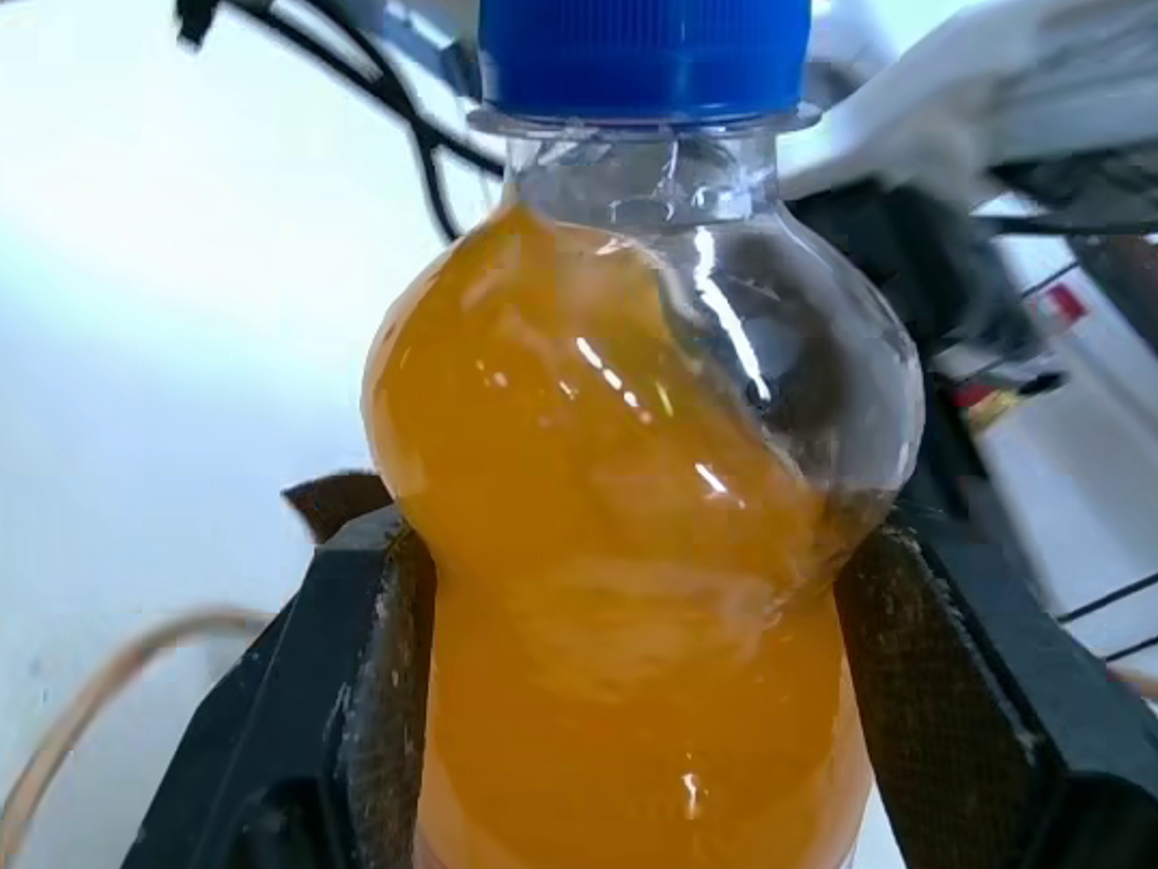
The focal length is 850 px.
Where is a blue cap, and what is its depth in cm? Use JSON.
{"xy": [610, 22], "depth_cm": 6.6}
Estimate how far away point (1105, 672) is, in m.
0.06
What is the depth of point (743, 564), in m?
0.07
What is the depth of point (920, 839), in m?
0.07
